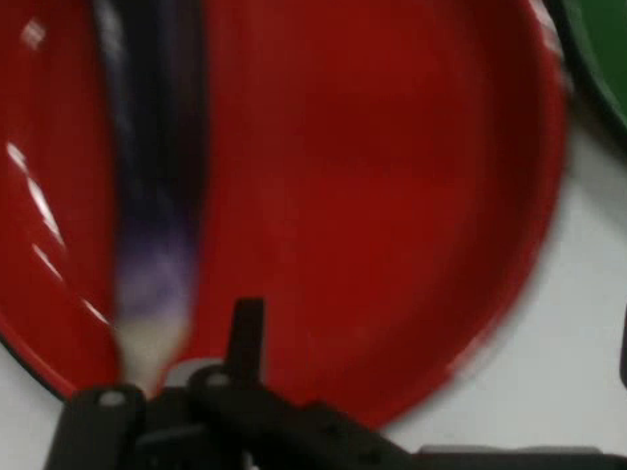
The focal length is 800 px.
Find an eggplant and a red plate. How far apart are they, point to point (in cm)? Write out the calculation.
Eggplant: at (148, 124), depth ≈ 30.7 cm
Red plate: at (384, 124), depth ≈ 32.2 cm
Difference in the image plane ≈ 9.2 cm
Depth difference = 32.2 - 30.7 = 1.5 cm
Straight-line distance = √(difference in the image plane² + depth difference²) = √(9.2² + 1.5²) = 9.3 cm
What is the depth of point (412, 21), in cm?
32.2
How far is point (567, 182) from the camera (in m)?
0.312
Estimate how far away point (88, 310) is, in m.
0.335
